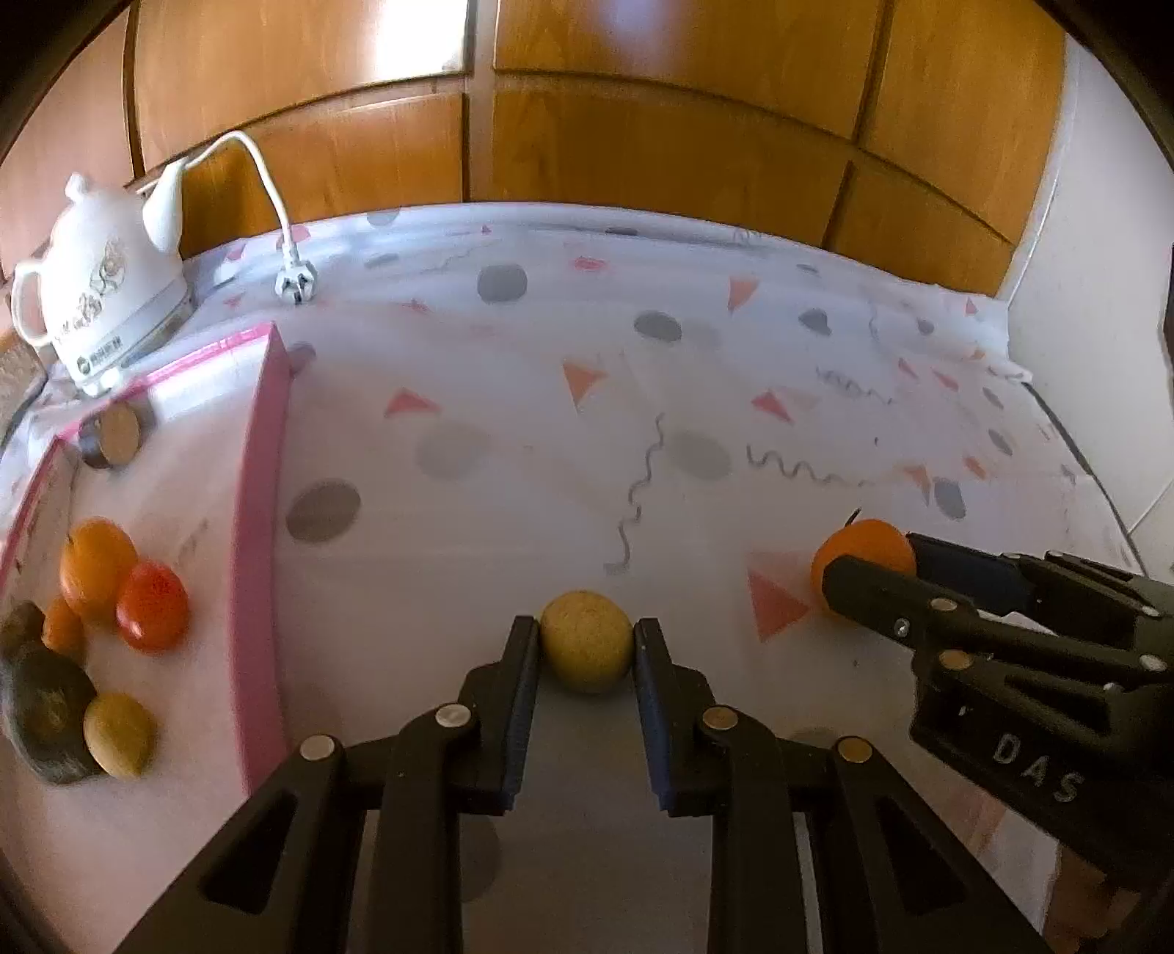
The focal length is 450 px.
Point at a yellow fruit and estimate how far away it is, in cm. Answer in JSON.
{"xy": [585, 650], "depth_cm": 10.8}
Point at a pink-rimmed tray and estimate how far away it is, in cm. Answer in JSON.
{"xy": [257, 514], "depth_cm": 12.2}
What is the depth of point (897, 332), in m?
0.302
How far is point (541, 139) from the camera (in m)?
0.300
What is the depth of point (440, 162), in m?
0.302
